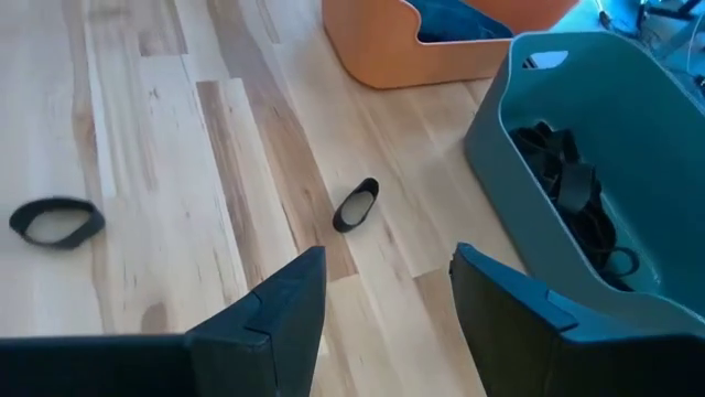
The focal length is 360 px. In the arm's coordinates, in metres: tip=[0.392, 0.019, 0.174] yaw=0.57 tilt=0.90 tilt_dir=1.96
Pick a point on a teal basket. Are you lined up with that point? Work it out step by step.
Teal basket: pixel (608, 95)
Going straight down, the gripper lands at: (317, 344)
Gap right in the picture ≈ 0.294 m
Gap up in the picture ≈ 0.256 m
Picture right, in the arm's axes = (cos(yaw), sin(yaw)) = (cos(0.57), sin(0.57)) = (0.842, 0.540)
Picture up, in the arm's axes = (-sin(yaw), cos(yaw)) = (-0.540, 0.842)
Move = gap right · picture right + gap up · picture up = 0.294 · (0.842, 0.540) + 0.256 · (-0.540, 0.842) = (0.109, 0.374) m
Goal = tip + move = (0.392, 0.019) + (0.109, 0.374) = (0.501, 0.393) m
Distance to move = √(0.109² + 0.374²) = 0.390 m
Lined up (within 0.02 m)? 0.390 ≥ 0.02, so no
